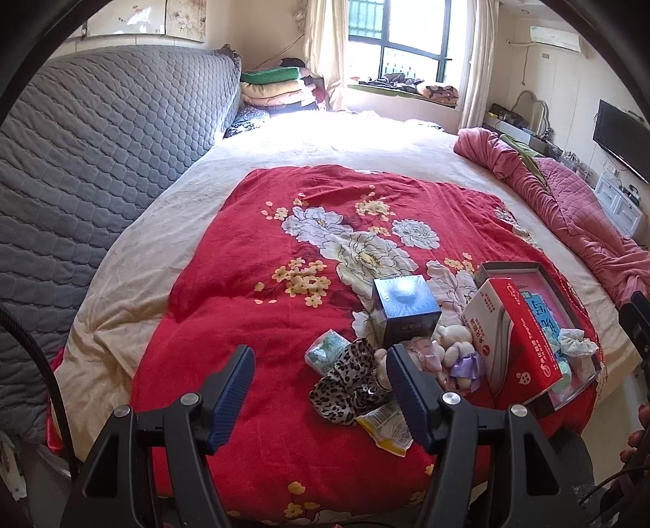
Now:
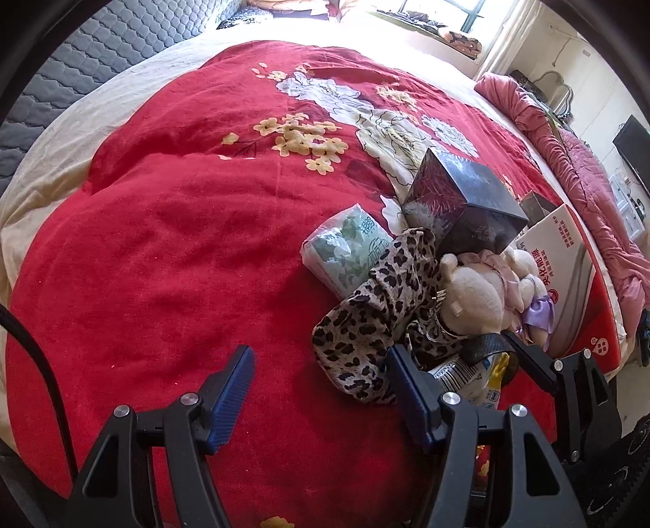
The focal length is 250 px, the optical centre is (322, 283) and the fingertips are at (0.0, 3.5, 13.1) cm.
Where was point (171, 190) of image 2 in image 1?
[234, 328]
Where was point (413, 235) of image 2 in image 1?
[354, 344]
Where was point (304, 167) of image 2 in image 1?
[304, 304]
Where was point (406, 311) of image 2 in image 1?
[353, 380]
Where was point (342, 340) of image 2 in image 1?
[323, 396]
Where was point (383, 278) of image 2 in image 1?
[338, 367]
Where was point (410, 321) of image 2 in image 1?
[358, 385]
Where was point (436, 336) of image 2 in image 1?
[375, 391]
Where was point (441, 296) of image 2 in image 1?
[374, 372]
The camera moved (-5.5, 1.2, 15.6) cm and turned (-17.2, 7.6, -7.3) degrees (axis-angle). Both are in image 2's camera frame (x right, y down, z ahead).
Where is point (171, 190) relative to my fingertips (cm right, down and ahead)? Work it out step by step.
Same point in image 1: (234, 328)
Lens distortion: too large to triangulate
Depth ≈ 14.2 cm
Right of the camera ≈ -10.5 cm
Down from the camera ≈ -6.5 cm
From the fingertips = (right, down, depth) - fingertips = (-10.5, -6.5, 14.2) - (0.0, 3.5, 13.1) = (-10.5, -10.0, 1.1) cm
Between the fingers? no
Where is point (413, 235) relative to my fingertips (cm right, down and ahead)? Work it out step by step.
Same point in image 1: (354, 344)
Lens distortion: small
Without the rotation = (354, 344) rotated by (17.2, -7.6, 7.3) degrees = (317, 269)
Disparity in x = 317 - 413 = -96 px
Pixels from centre = 317 - 322 = -5 px
Depth = (focal length * move right - pixels from centre * move ahead) / disparity = (250 * (-5.5) - (-5) * 15.6) / (-96) = (-1375 - (-78)) / (-96) = -1297 / (-96) = 13.5 cm
Right of the camera ≈ 5.2 cm
Down from the camera ≈ -2.8 cm
From the fingertips = (right, down, depth) - fingertips = (5.2, -2.8, 13.5) - (0.0, 3.5, 13.1) = (5.2, -6.3, 0.4) cm
Between the fingers? no
